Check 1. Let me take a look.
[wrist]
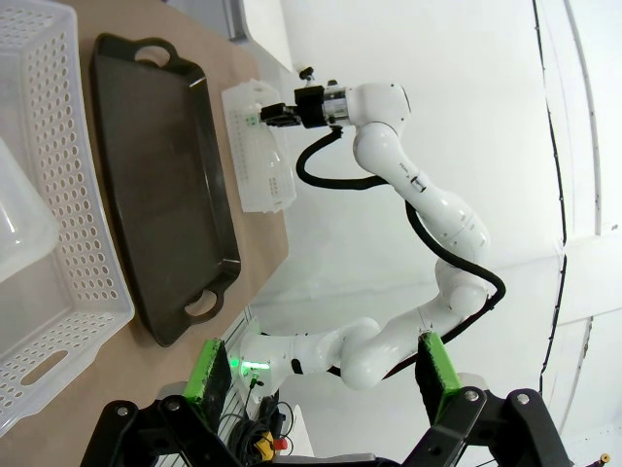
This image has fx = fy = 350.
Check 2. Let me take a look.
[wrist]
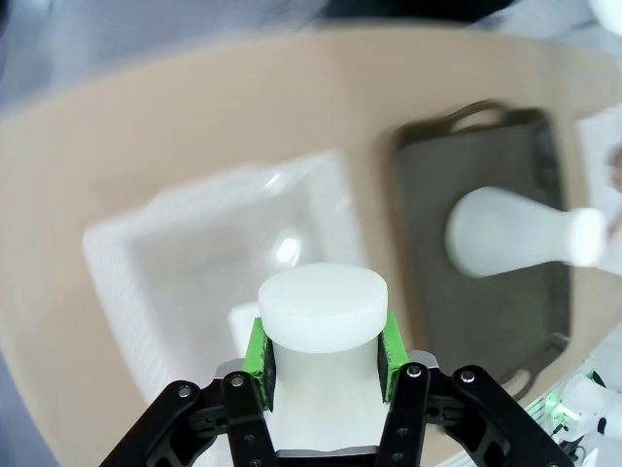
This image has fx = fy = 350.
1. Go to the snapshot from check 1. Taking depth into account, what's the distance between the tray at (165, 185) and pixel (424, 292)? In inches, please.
59.9
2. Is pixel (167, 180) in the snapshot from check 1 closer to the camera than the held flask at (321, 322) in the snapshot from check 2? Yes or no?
no
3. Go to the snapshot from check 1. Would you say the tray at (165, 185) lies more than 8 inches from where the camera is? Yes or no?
yes
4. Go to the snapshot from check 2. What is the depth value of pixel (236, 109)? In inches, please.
13.2
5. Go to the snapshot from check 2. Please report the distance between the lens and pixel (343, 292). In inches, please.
5.2
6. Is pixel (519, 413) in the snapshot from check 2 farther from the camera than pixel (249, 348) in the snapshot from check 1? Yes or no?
no
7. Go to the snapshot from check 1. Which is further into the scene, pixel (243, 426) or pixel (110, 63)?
pixel (243, 426)
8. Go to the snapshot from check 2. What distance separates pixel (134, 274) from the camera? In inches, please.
12.5
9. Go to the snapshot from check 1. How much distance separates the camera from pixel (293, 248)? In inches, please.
70.6
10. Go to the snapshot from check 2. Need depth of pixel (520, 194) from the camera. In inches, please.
17.1
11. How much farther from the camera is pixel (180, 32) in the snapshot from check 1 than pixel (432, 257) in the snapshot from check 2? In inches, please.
5.4
